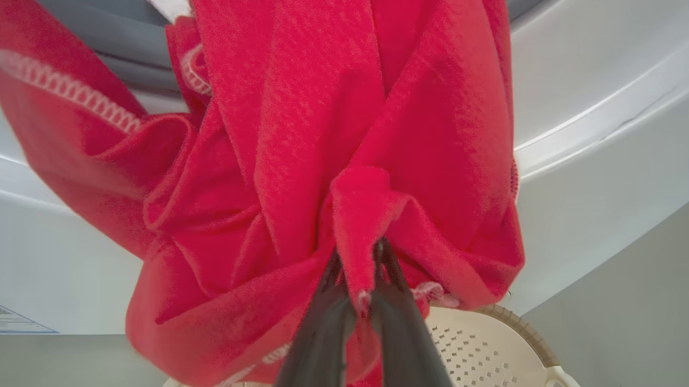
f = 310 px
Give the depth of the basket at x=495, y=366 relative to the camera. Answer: approx. 0.24m
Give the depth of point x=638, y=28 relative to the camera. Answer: approx. 0.13m
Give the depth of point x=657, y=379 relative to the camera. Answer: approx. 0.36m
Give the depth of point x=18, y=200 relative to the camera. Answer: approx. 0.18m
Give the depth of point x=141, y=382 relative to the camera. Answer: approx. 0.33m
